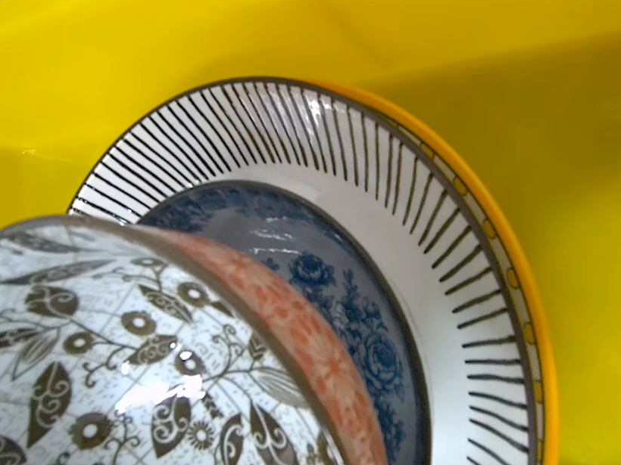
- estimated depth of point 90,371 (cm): 14.6
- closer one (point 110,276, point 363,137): point 110,276
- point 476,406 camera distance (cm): 14.7
